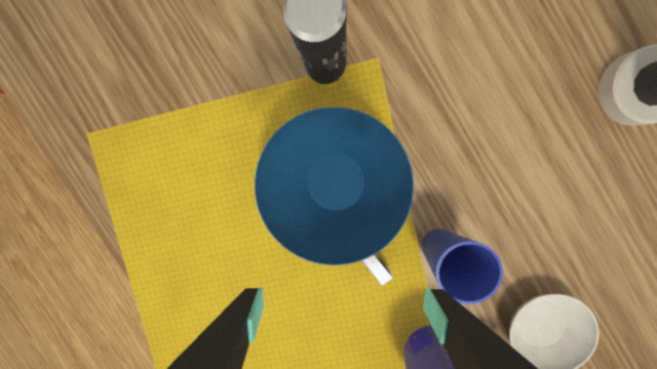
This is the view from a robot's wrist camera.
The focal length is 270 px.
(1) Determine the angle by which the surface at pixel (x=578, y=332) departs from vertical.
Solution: 48°
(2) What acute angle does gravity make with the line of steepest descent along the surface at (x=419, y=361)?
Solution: 4°
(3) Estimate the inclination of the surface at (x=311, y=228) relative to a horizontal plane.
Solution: 56°
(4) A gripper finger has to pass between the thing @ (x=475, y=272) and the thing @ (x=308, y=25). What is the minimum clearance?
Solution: 22.4 cm
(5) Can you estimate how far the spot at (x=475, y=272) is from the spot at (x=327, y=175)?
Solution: 20.9 cm
